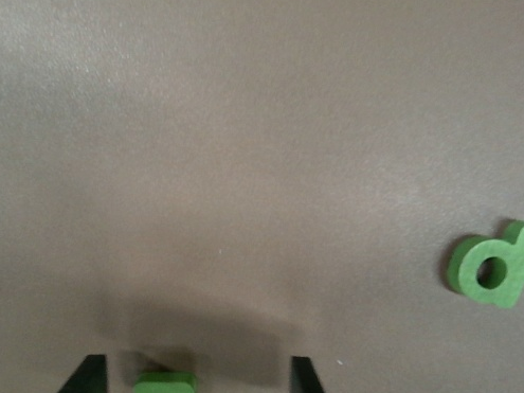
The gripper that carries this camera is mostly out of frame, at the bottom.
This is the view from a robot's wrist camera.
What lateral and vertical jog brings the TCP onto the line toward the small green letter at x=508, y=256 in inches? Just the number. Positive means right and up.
(+4.4, +2.2)
